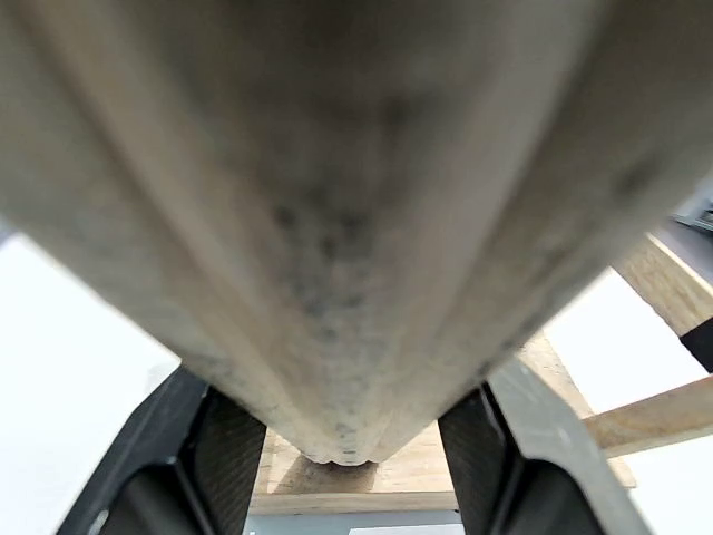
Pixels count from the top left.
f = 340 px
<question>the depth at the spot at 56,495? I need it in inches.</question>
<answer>~6 inches.</answer>
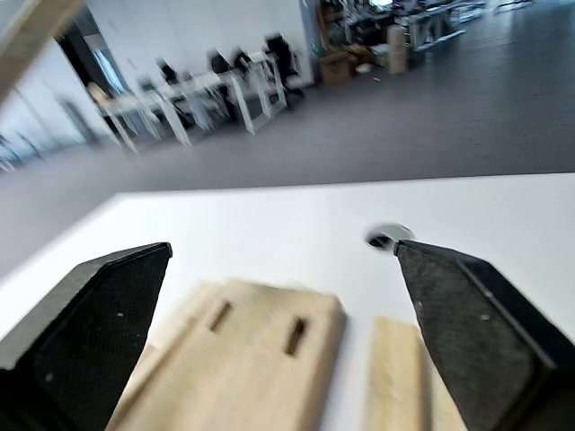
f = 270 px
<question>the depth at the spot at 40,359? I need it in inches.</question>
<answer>~2 inches.</answer>
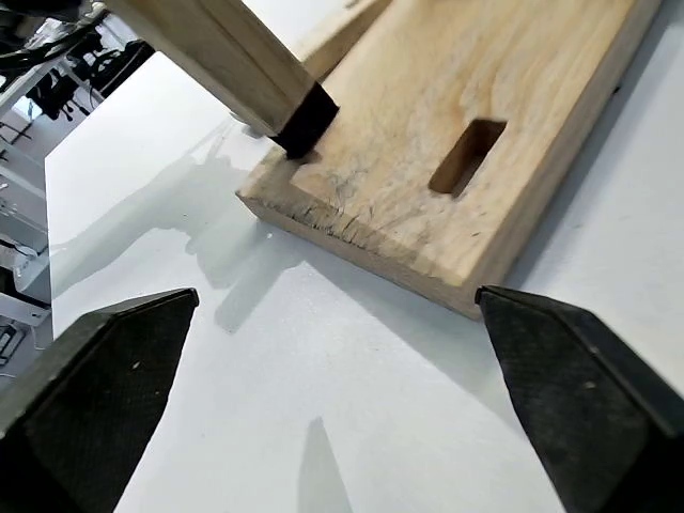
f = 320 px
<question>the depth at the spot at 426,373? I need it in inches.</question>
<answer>~5 inches.</answer>
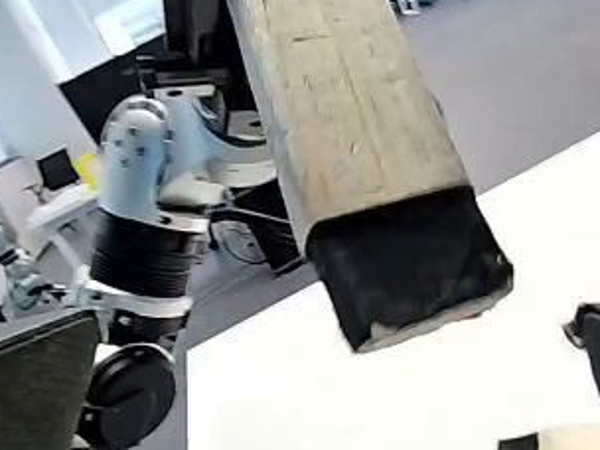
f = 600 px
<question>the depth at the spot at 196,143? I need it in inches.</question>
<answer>~13 inches.</answer>
